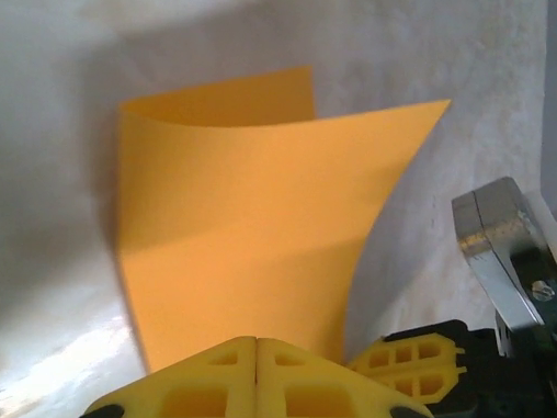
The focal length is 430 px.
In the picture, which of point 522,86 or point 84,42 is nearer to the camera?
point 84,42

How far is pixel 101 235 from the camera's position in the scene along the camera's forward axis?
0.111 m

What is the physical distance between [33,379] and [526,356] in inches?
6.66

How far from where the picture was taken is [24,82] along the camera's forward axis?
0.305ft

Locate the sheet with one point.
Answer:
(238, 222)

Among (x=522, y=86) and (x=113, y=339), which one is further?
(x=522, y=86)

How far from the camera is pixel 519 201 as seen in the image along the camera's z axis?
148mm

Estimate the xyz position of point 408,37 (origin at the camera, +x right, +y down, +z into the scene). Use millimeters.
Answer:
(69, -92, 233)

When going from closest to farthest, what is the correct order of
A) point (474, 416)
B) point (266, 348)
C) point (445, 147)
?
point (266, 348) < point (474, 416) < point (445, 147)

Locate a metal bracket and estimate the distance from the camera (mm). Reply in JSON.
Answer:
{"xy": [496, 233], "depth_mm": 140}

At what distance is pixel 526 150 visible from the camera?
1.534 feet

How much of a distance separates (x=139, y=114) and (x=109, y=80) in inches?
0.46

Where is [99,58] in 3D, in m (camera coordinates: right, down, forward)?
(-0.045, -0.038, 0.105)

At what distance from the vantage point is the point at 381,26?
209 millimetres

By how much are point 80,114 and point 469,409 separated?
0.160m

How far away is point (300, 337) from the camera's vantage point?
0.183 m

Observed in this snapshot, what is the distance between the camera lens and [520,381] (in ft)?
0.526

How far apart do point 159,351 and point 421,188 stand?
19.3 cm

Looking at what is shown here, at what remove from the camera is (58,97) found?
99mm
